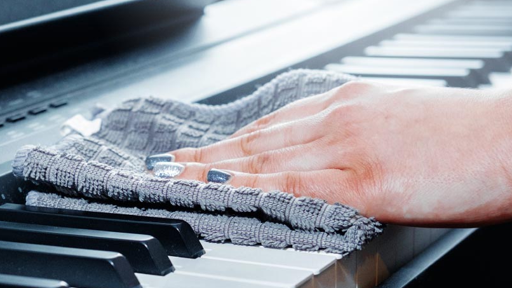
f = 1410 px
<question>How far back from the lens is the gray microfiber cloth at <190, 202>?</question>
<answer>Close to 57.4 centimetres.</answer>
